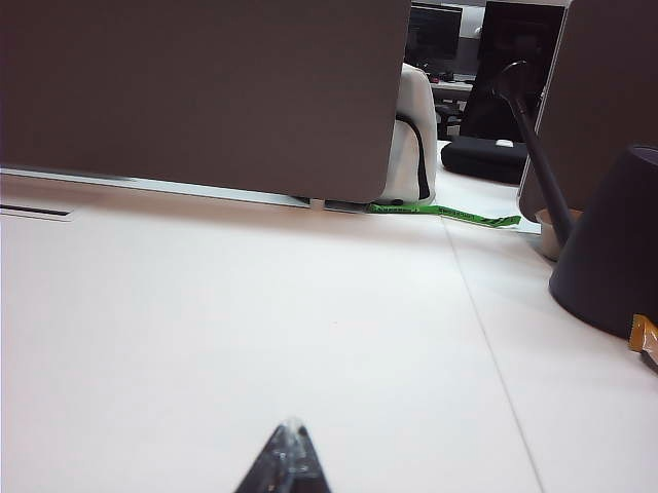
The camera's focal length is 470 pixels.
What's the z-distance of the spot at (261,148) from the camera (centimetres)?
69.2 centimetres.
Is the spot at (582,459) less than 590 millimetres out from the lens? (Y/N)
Y.
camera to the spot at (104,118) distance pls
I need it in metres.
0.691 metres.
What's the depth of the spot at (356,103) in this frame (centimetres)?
65.8 centimetres.
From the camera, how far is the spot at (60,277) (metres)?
0.477 metres.
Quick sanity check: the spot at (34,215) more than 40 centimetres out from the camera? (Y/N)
Y.
